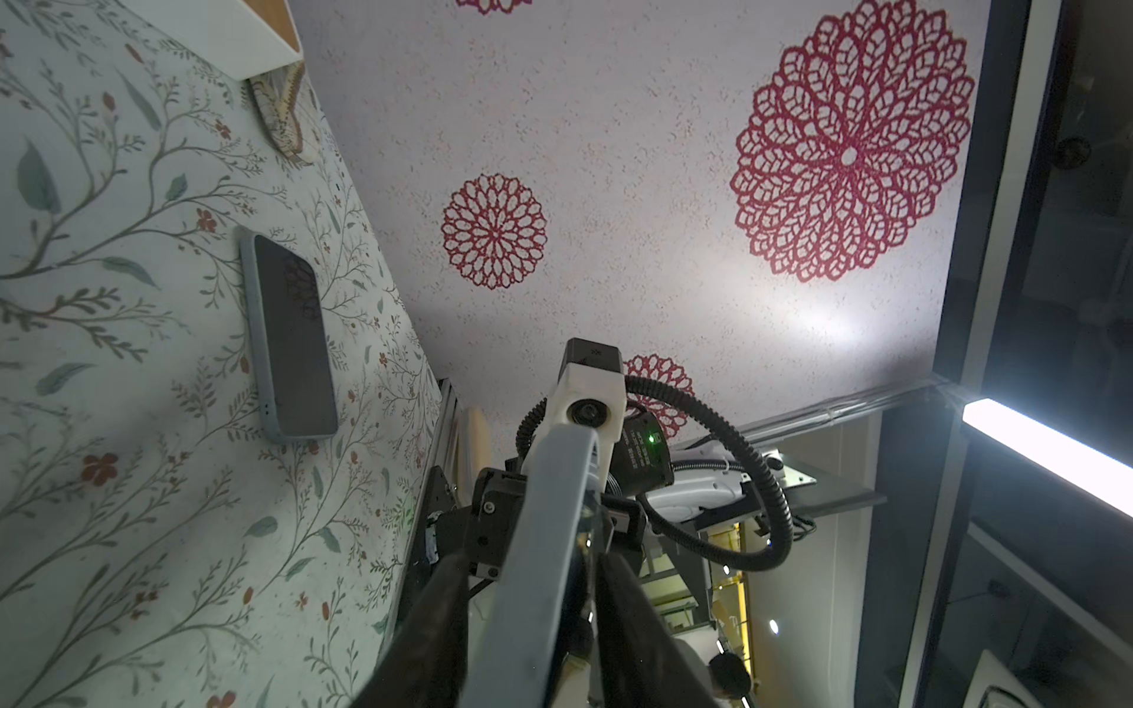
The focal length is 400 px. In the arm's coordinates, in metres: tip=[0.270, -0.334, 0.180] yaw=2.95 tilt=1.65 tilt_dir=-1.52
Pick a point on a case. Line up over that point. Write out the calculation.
Case: at (546, 552)
Spot straight below the gripper: left of the picture
Error right in the picture ≈ -0.014 m (measured parallel to the ground, though from here the point appears right of the landing spot)
Error up in the picture ≈ -0.012 m
Picture right, in the arm's axes = (cos(yaw), sin(yaw)) = (cos(2.95), sin(2.95)) = (-0.982, 0.190)
Picture up, in the arm's axes = (-sin(yaw), cos(yaw)) = (-0.190, -0.982)
Move = error right × picture right + error up × picture up = -0.014 × (-0.982, 0.190) + (-0.012) × (-0.190, -0.982) = (0.016, 0.009) m
Goal = tip + move = (0.270, -0.334) + (0.016, 0.009) = (0.286, -0.325) m
Length of the move = √(0.016² + 0.009²) = 0.018 m
Lined up already (within 0.02 m)? 0.018 < 0.02, so yes
